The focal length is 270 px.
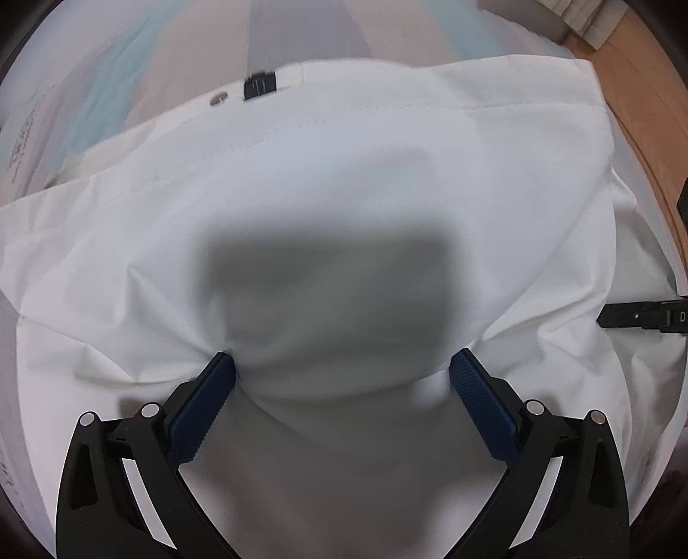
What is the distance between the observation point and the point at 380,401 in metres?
0.10

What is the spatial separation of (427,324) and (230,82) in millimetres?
275

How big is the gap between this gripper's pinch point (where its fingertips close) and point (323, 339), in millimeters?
27

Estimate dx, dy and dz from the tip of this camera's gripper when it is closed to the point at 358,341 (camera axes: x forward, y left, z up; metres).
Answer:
(-0.024, -0.007, 0.010)

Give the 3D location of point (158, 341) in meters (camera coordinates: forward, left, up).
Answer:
(0.108, 0.093, -0.030)

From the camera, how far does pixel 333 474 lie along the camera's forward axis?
95mm

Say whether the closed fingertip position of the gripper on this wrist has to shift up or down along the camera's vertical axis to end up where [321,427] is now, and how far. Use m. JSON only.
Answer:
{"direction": "down", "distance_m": 0.029}

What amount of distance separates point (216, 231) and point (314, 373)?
0.259 ft

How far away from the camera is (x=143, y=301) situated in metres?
0.11

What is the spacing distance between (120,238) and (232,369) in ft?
0.37

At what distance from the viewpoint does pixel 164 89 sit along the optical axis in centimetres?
19.2

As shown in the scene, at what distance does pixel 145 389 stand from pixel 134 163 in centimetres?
16.0

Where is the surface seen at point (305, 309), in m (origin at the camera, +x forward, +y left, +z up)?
(0.108, 0.015, -0.011)

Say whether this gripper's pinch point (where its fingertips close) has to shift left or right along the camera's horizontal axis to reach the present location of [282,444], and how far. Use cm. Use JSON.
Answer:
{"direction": "left", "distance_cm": 2.6}

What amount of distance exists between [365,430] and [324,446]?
0.79 inches

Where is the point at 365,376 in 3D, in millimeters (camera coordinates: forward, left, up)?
(106, -10, -40)

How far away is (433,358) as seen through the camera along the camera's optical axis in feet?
0.35

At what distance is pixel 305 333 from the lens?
0.11 metres

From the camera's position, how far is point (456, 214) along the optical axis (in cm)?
11.2

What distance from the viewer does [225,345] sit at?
10.9cm

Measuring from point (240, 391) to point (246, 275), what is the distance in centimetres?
5.5

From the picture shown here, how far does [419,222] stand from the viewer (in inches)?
4.40
